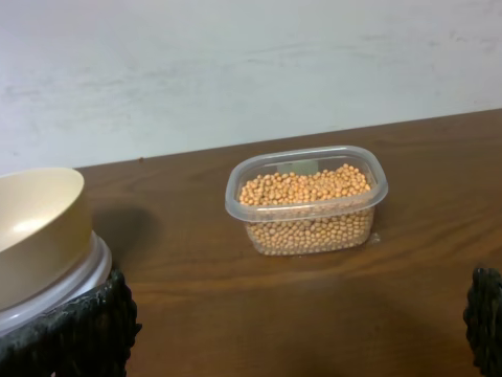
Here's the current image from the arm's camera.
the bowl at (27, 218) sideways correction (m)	left: 0.299
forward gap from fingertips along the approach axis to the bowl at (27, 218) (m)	0.251
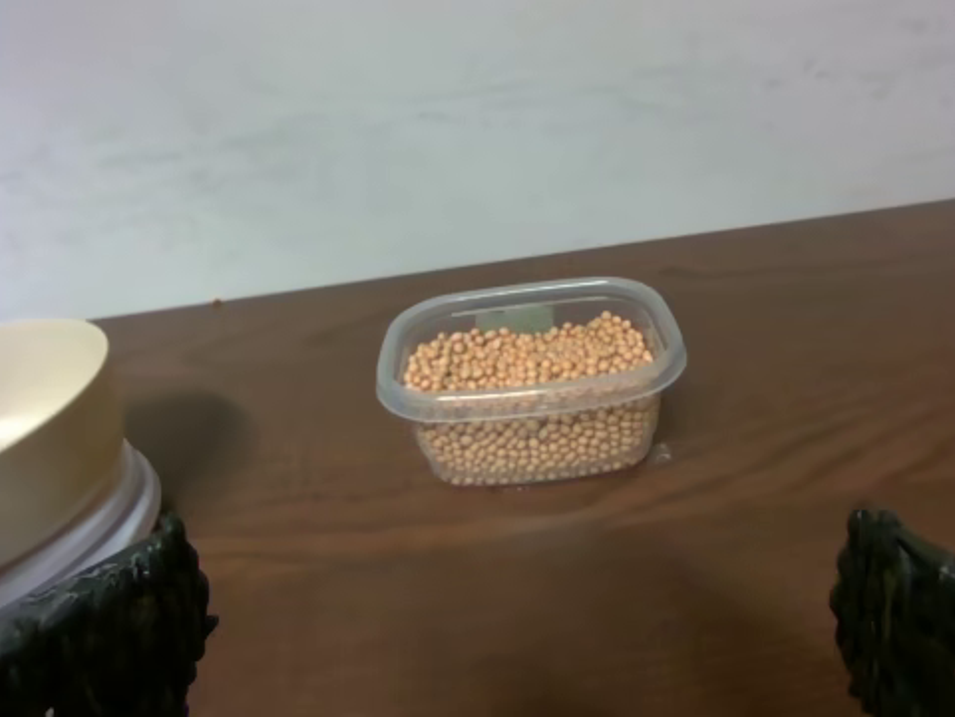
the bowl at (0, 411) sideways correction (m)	left: 0.299
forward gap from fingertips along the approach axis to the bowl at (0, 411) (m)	0.252
